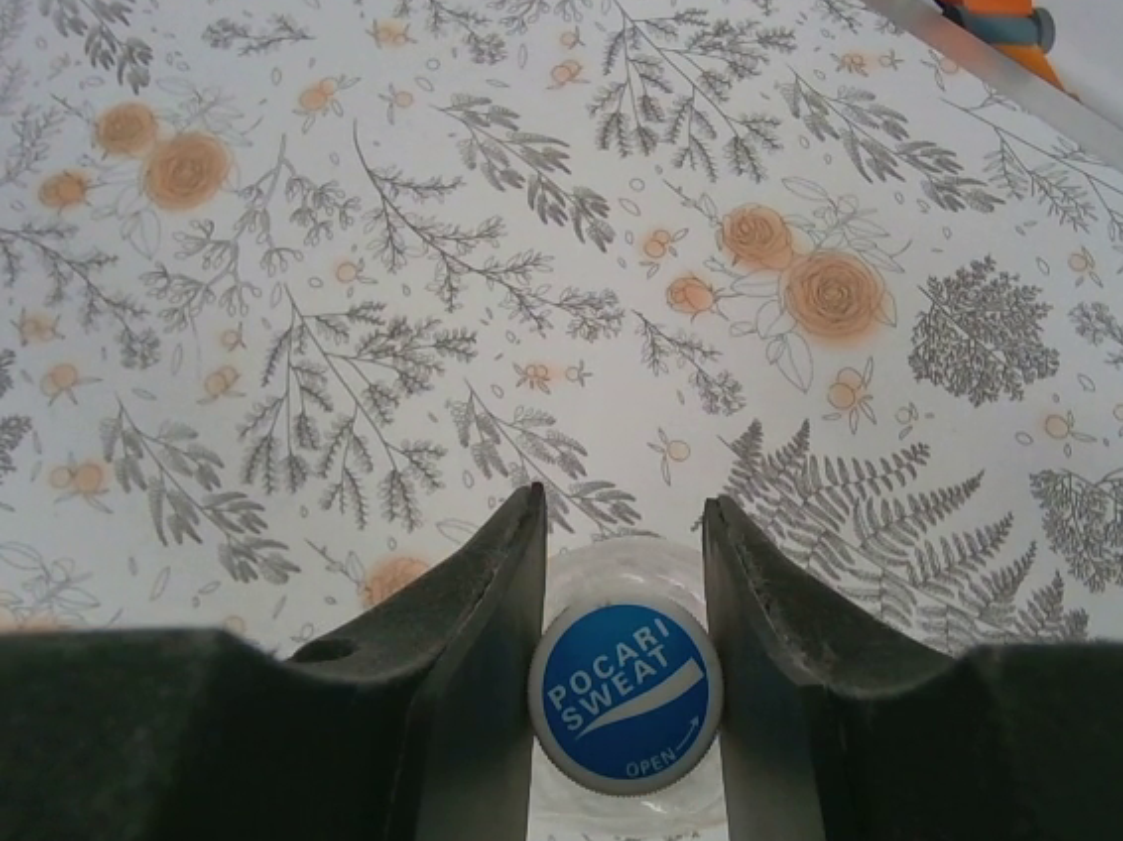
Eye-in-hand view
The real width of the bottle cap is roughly 2.7 cm.
